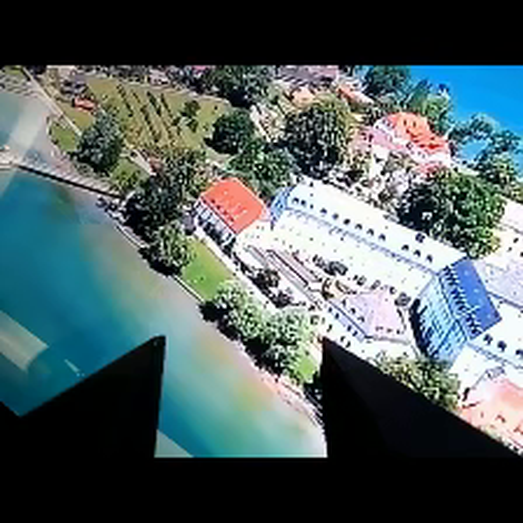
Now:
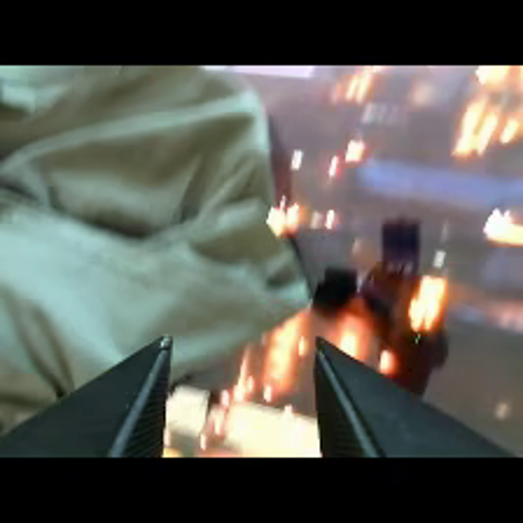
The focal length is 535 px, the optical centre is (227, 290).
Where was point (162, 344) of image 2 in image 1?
on the gripper
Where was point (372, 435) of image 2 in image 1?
on the gripper
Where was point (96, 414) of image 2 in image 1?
on the gripper
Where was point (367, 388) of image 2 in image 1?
on the gripper
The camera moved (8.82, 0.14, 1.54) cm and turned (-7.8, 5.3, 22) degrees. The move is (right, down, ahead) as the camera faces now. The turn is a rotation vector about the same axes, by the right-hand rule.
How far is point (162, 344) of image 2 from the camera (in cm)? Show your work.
Same point in image 1: it moves with the camera, so can't triangulate
Estimated depth ≈ 15.8 cm
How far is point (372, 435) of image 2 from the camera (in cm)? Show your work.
Same point in image 1: it moves with the camera, so can't triangulate
Estimated depth ≈ 11.3 cm
